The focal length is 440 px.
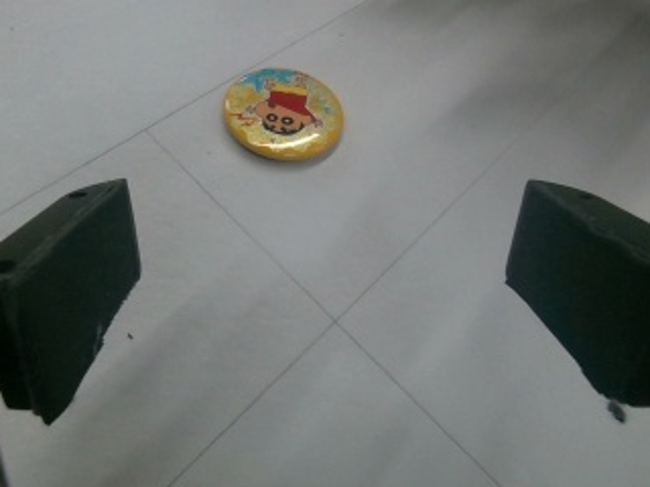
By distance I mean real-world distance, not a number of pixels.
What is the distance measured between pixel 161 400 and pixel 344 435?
0.050 metres

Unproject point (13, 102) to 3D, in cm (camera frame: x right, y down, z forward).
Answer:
(-10.8, -4.9, 14.4)

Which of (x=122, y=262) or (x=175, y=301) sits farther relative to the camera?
(x=175, y=301)

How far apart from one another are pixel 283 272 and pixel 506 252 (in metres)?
0.079

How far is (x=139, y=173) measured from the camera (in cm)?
14.2

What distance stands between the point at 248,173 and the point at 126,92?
0.055 m

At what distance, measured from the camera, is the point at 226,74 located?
16.8 cm

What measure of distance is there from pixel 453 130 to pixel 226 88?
90 millimetres

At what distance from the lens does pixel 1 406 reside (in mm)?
103

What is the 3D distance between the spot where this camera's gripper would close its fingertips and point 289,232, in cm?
3.7

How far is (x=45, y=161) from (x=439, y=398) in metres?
0.144

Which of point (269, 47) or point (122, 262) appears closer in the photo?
point (122, 262)

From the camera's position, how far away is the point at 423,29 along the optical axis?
0.201 metres

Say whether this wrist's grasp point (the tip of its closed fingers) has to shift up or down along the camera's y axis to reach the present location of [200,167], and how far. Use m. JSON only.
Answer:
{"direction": "up", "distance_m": 0.021}

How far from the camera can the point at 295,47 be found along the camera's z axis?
0.181 metres

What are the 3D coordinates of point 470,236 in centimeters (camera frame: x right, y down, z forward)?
(5.0, -0.2, 15.7)

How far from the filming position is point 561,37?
0.218 m

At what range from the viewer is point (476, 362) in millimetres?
137

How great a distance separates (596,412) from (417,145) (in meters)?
0.106

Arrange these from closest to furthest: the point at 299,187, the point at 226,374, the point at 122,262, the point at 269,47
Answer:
the point at 122,262
the point at 226,374
the point at 299,187
the point at 269,47

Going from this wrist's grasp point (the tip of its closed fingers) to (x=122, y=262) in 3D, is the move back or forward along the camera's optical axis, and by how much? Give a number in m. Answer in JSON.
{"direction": "back", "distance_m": 0.018}

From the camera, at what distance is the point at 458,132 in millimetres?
178

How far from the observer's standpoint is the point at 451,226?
158mm

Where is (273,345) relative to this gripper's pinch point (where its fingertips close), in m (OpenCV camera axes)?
(-0.012, 0.034, 0.019)

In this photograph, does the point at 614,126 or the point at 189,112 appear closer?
the point at 189,112

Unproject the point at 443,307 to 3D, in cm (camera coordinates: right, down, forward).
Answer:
(3.7, 2.0, 14.3)

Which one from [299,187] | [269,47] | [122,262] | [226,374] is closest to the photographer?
[122,262]
